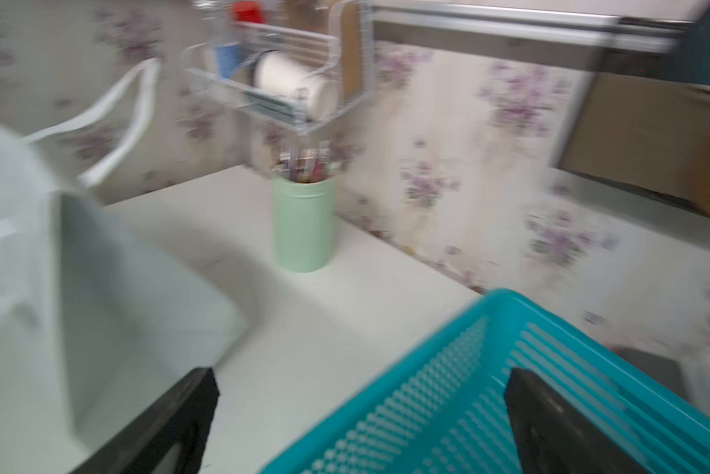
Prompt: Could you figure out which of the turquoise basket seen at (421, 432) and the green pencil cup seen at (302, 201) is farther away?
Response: the green pencil cup

